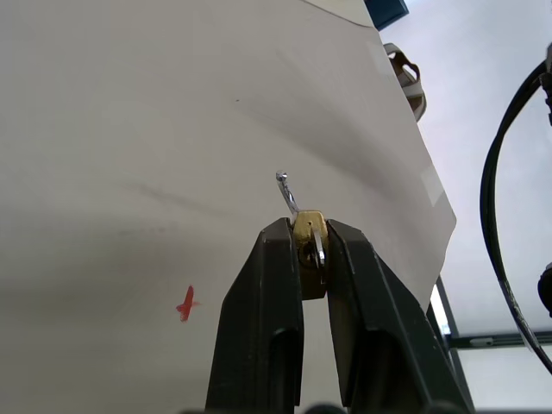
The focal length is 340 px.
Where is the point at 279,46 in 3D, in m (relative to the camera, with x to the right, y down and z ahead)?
(0.004, -0.151, 0.315)

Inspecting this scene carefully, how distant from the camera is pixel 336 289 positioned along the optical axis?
7.7cm

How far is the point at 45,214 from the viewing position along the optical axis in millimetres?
121

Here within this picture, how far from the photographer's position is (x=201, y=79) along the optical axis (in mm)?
212

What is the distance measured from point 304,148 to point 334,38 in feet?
0.80

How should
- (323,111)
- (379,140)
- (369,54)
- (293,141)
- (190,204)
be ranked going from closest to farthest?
(190,204)
(293,141)
(323,111)
(379,140)
(369,54)

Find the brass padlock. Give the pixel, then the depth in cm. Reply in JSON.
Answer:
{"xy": [308, 247], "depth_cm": 9.1}

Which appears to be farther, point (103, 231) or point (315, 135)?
point (315, 135)

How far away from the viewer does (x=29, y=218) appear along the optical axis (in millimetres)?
117

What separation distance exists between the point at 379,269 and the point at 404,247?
0.34 metres

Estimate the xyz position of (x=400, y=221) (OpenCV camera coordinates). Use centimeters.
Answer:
(14.8, 1.6, 40.3)

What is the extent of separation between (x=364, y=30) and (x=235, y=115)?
1.535ft

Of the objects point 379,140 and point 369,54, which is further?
point 369,54

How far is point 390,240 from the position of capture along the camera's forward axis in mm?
360

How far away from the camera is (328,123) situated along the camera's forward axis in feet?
1.11

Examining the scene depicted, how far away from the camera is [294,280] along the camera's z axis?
6.9 centimetres

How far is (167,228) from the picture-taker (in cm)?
15.8

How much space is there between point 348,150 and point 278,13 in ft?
0.50
